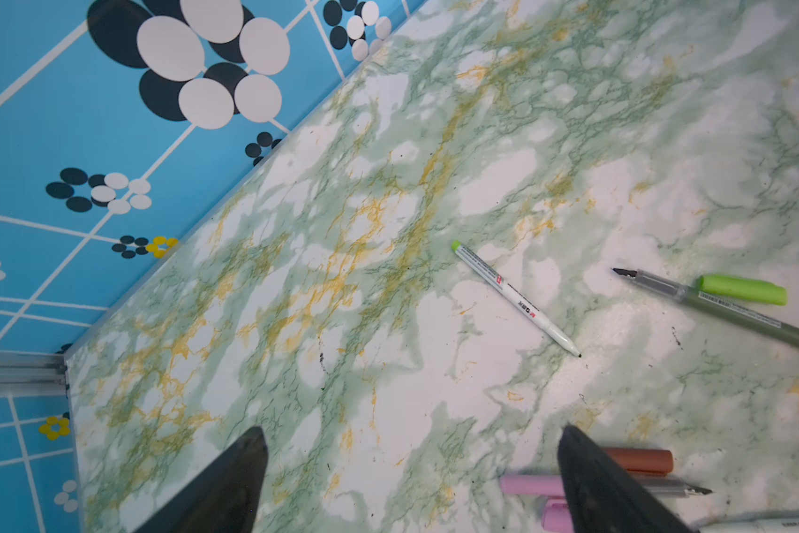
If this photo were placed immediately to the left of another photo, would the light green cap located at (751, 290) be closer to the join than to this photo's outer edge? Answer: Yes
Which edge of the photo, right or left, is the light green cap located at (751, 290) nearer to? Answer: Right
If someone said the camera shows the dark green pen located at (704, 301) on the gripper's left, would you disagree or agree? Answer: Disagree
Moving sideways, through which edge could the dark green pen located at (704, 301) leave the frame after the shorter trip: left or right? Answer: Right
